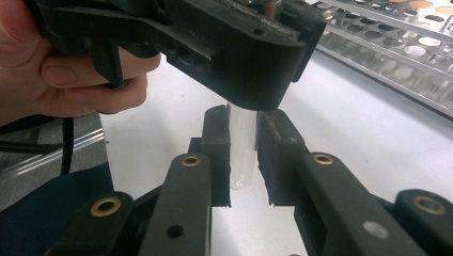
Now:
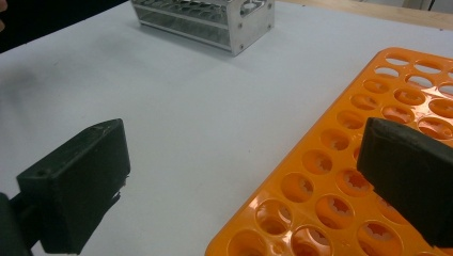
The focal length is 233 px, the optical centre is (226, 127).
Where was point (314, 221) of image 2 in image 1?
out of view
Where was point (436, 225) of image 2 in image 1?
on the gripper
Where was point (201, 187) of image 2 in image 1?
out of view
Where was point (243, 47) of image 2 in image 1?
out of view
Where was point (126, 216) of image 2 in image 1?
out of view
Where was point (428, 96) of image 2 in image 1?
out of view
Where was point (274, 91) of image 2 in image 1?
out of view
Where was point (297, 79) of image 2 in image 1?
out of view
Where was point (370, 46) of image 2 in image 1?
out of view
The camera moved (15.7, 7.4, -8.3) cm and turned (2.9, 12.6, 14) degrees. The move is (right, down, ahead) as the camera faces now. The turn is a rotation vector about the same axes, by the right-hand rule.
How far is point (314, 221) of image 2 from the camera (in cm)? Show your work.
In image 1: out of view, so can't triangulate
Depth by eye: about 12.0 cm
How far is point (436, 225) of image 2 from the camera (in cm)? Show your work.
In image 1: it moves with the camera, so can't triangulate
Depth by eye: about 6.0 cm
